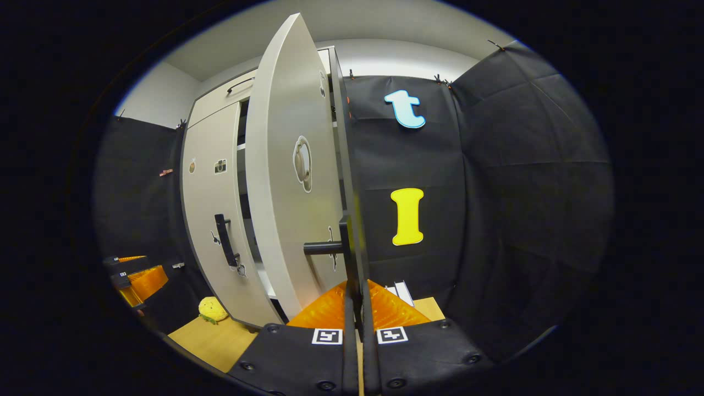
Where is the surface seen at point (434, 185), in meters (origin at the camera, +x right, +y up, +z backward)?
(0.408, 0.095, -0.821)

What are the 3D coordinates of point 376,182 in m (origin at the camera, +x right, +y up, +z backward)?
(0.109, 0.107, -0.819)

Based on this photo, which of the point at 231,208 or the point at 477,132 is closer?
the point at 231,208

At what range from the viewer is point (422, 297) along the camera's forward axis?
2.933 feet

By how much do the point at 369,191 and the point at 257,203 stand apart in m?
0.75

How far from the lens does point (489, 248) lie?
2.114ft

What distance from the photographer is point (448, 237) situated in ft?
2.79

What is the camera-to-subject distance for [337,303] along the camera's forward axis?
9.8 cm

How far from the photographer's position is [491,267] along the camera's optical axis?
61.0 centimetres

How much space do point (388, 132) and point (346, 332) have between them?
0.88 meters

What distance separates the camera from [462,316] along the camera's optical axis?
73.1 centimetres

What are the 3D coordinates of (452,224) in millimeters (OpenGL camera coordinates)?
(536, -134, -842)

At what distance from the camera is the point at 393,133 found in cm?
79.2

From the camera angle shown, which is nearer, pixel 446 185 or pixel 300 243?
pixel 300 243

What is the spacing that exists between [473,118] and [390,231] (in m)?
0.81

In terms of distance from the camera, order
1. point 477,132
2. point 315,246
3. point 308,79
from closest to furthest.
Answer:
point 315,246 → point 308,79 → point 477,132

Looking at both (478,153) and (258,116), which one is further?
(478,153)

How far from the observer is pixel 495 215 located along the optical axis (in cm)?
61.7

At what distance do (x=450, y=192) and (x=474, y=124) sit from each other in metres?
0.44

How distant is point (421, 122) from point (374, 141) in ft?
0.93

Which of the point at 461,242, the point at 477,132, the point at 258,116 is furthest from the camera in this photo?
the point at 461,242

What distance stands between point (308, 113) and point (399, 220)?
76.3 cm

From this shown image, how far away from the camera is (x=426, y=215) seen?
2.754 feet
